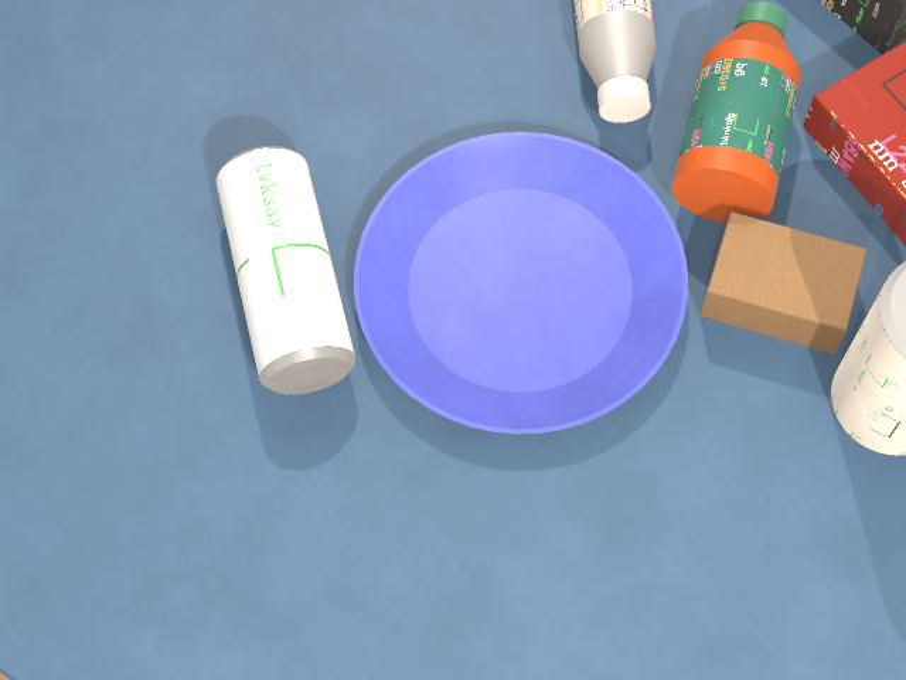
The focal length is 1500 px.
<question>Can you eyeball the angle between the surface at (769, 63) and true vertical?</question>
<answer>Around 73°</answer>
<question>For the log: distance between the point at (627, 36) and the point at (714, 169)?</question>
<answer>Around 10.6 centimetres</answer>
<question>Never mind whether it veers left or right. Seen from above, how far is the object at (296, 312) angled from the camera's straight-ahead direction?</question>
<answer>Around 11°</answer>
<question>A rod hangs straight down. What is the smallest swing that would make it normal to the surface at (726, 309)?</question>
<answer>Around 90°</answer>
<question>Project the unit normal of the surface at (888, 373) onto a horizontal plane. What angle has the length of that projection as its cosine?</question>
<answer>Around 0°</answer>
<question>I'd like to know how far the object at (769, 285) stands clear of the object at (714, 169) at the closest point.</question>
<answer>Around 1.0 centimetres</answer>
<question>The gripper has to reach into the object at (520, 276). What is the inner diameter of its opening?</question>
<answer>Around 18.2 centimetres</answer>
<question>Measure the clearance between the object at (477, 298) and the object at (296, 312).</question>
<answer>Around 0.8 centimetres</answer>
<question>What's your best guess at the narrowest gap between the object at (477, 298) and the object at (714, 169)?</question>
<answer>Around 0.8 centimetres</answer>
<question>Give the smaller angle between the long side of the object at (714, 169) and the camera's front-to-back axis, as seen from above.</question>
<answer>Around 19°</answer>
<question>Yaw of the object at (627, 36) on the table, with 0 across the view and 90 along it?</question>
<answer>Around 87°</answer>
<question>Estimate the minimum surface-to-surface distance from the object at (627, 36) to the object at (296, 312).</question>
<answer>Around 17.3 centimetres</answer>
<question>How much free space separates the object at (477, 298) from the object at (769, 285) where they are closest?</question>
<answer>Around 0.9 centimetres</answer>
